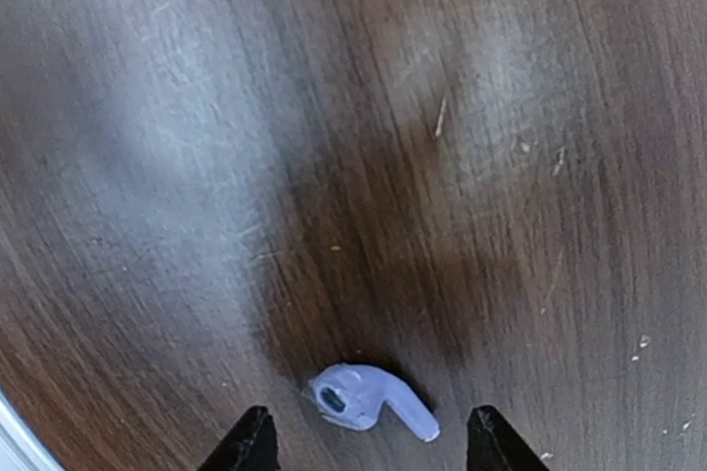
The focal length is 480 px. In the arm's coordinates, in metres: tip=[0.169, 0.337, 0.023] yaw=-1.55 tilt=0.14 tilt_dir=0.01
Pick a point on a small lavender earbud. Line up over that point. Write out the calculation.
Small lavender earbud: at (351, 395)
Going straight down, the gripper lands at: (370, 408)
Error right in the image ~ -0.004 m
Error up in the image ~ 0.005 m
Image right, in the arm's axes = (cos(yaw), sin(yaw)) = (cos(-1.55), sin(-1.55)) = (0.021, -1.000)
Image up, in the arm's axes = (-sin(yaw), cos(yaw)) = (1.000, 0.021)
Move = error right * image right + error up * image up = -0.004 * (0.021, -1.000) + 0.005 * (1.000, 0.021) = (0.005, 0.004) m
Goal = tip + move = (0.169, 0.337) + (0.005, 0.004) = (0.174, 0.341) m
Length of the move = sqrt(0.005**2 + 0.004**2) = 0.006 m
Already lined up (within 0.02 m)? 0.006 < 0.02, so yes
